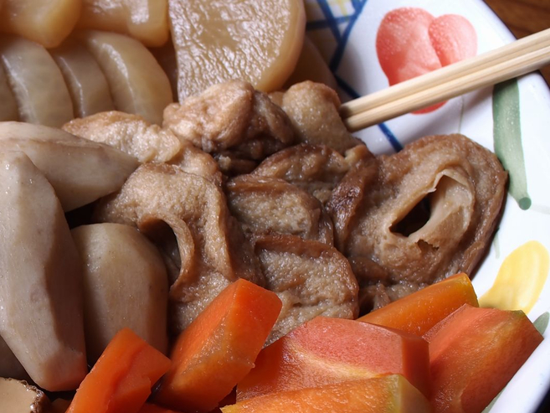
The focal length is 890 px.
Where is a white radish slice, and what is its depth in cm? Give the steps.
Location: (130, 74)
Edges: (94, 30), (161, 118)
Apparent size = √((161 - 94)² + (118 - 30)²) = 111 px
Physical size ≈ 3.5 cm
Distance = focal length × physical size / apparent size = 890 × 3.5 / 111 = 28.1 cm
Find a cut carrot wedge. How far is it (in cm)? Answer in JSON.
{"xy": [332, 410], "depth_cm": 19.7}
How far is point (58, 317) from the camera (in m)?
0.218
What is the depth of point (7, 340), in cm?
21.5
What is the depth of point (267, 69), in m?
0.284
